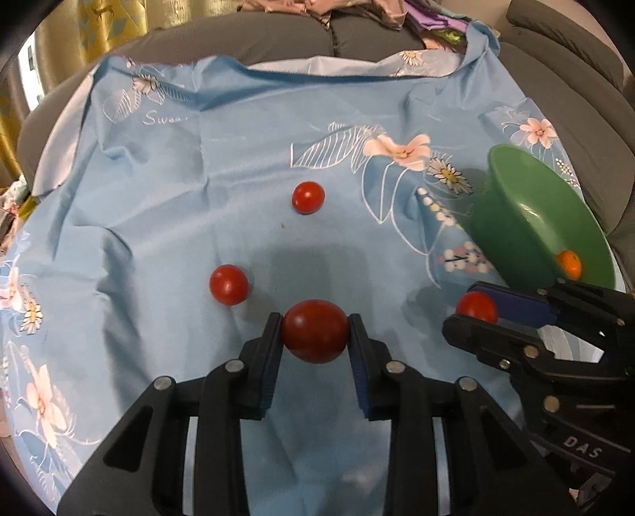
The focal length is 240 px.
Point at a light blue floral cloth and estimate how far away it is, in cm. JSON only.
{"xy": [190, 162], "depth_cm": 21.4}
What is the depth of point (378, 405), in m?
0.065
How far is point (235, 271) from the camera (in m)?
0.160
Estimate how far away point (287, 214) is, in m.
0.214
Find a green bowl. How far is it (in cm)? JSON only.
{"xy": [512, 226], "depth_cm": 13.4}
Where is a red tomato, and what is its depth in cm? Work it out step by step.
Pixel: (314, 326)
Edge pixels: (281, 331), (349, 331)
Size in pixels = 349 - 281 = 68 px
Physical size ≈ 3.0 cm
Depth = focal length * physical size / size in pixels = 240 * 3.0 / 68 = 10.6 cm
